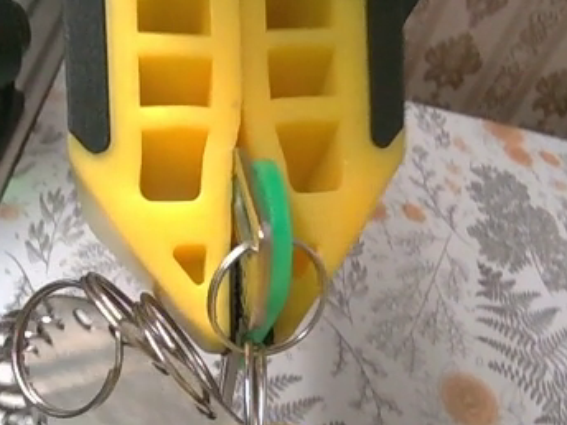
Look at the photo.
please estimate depth for point (x=248, y=246)
Answer: 9.1 cm
What's the z-distance of point (x=407, y=89) from the camera?
Answer: 77.0 cm
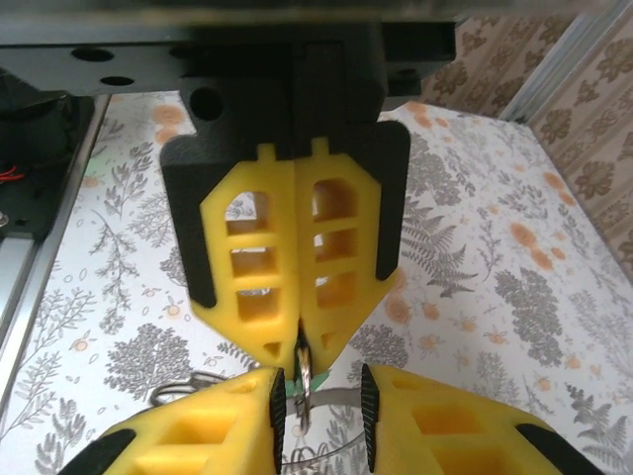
please estimate depth for point (x=547, y=177)
Answer: 64.8 cm
What's the z-distance of point (x=436, y=271) from the camera?
Answer: 44.8 cm
